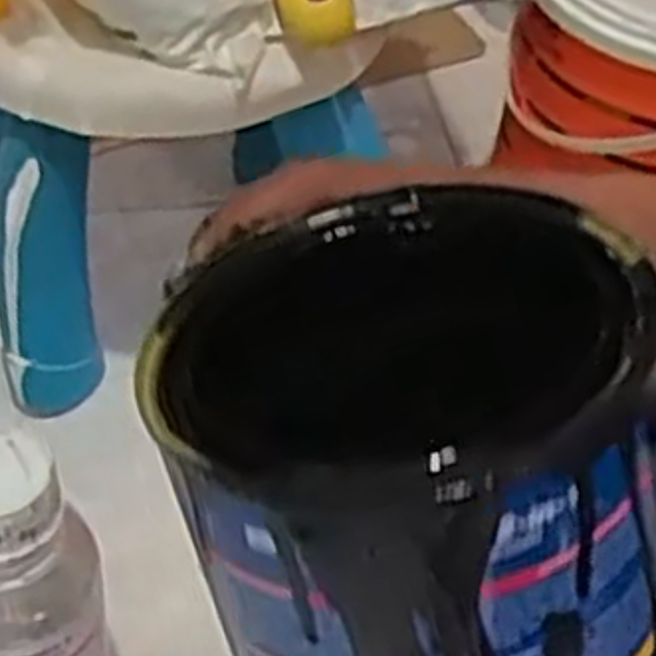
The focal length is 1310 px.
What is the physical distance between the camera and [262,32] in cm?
59.9

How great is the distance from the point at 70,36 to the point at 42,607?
25.7 centimetres

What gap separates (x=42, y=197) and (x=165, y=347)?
1.111 ft

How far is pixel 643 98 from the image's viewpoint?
2.259 ft

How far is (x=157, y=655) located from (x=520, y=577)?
15.10 inches

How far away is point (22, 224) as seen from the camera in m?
0.620

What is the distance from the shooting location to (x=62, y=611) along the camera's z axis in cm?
49.1

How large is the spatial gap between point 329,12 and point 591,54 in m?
0.174

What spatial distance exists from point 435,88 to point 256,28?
13.30 inches

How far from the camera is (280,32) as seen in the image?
1.990 feet

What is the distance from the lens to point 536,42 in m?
0.721

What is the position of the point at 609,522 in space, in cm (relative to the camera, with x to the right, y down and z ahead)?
(5.5, 3.9, 26.2)

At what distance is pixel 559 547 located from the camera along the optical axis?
253mm

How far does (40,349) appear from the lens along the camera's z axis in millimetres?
665

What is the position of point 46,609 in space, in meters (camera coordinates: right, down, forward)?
(-0.108, 0.108, 0.486)

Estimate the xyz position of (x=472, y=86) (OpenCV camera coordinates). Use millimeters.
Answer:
(94, -159, 915)

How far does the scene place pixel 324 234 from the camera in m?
0.320
